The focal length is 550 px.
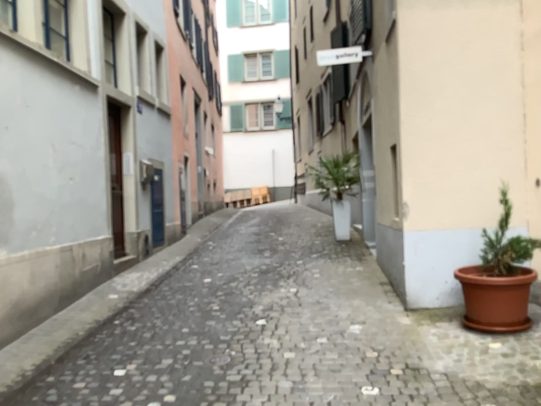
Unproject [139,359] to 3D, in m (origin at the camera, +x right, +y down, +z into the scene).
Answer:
(-0.95, 1.13, 3.94)

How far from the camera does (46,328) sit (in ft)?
15.4

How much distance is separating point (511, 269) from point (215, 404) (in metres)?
2.55

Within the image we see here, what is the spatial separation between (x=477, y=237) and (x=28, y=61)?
4172 mm

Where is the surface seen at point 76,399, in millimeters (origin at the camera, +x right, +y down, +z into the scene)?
(-1180, 1191, 3285)

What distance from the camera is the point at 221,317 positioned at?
495cm

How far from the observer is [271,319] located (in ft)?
15.8

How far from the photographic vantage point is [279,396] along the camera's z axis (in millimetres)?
3292

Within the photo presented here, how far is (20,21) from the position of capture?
4.57 metres

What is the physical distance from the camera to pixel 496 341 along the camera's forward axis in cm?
404

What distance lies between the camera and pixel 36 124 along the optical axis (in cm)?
486

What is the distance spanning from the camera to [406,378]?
3.49 m

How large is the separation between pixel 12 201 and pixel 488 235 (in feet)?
12.7

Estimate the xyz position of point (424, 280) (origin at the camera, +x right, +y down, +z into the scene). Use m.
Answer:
(1.31, 0.66, 4.77)

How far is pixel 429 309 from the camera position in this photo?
484 cm
